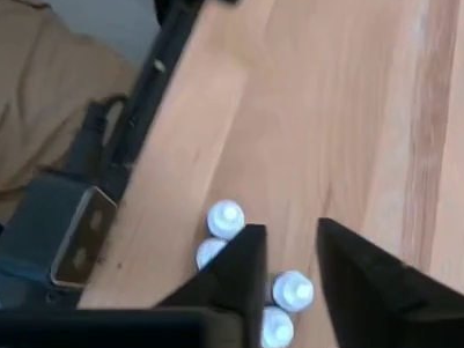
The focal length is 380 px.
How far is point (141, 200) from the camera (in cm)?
20.8
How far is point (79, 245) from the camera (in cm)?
16.0
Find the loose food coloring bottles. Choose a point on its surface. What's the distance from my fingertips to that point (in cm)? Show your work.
Where the fingertips would meet: at (292, 232), depth ~ 10.9 cm
Loose food coloring bottles: at (278, 294), depth ~ 17.0 cm
Ahead = object depth - fingertip depth = 17.0 - 10.9 = 6.1 cm
Right of the fingertips ~ -0.1 cm
Down from the fingertips ~ 3.9 cm
Distance = sqrt(ahead**2 + right**2 + down**2) = sqrt(6.1**2 + (-0.1)**2 + 3.9**2) = 7.2 cm
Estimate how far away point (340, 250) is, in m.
0.084
